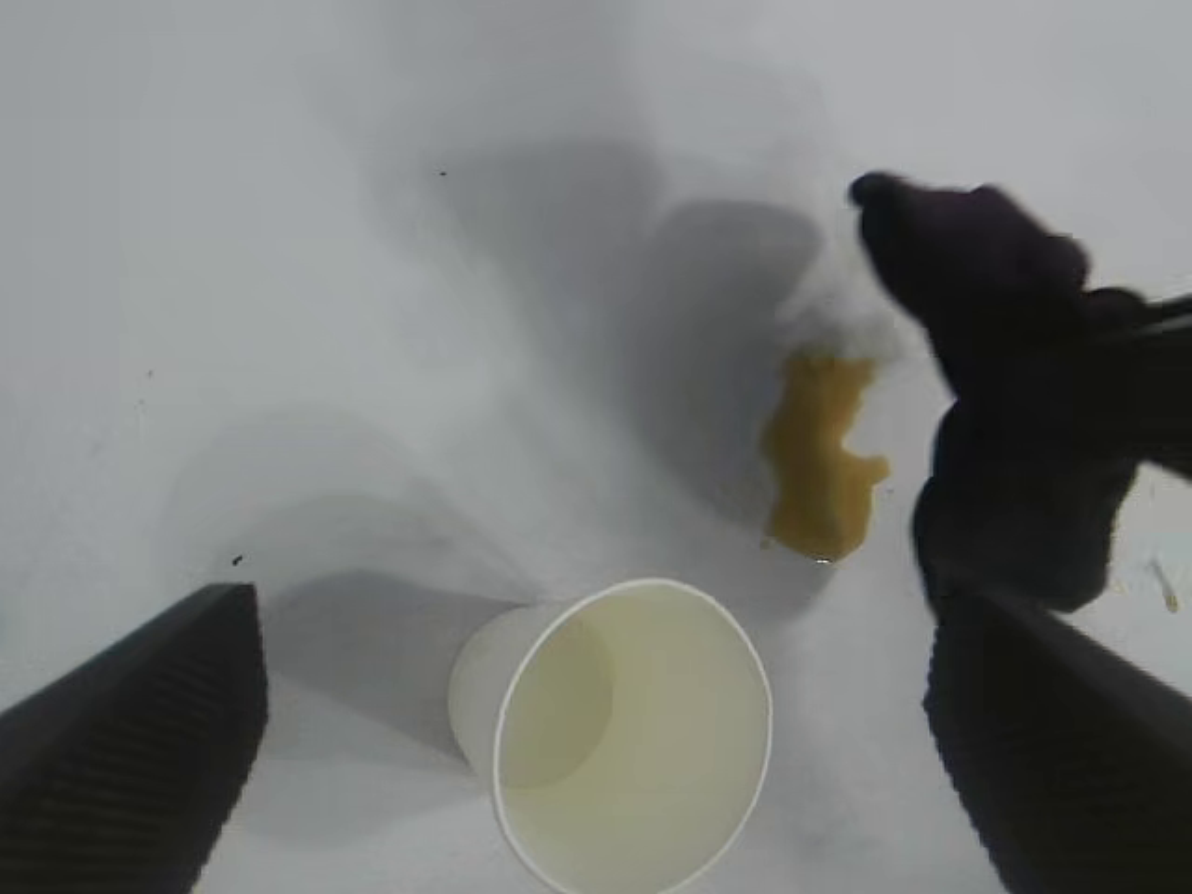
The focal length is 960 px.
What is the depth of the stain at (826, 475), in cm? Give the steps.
True size ≈ 7.9 cm
Edges: (819, 351), (832, 561)
Size in pixels = sqrt((832 - 819)^2 + (561 - 351)^2) = 210 px
Distance = focal length * true size / size in pixels = 960 * 7.9 / 210 = 36.1 cm
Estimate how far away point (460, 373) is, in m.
0.310
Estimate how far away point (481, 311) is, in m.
0.315
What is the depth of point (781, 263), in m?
0.364
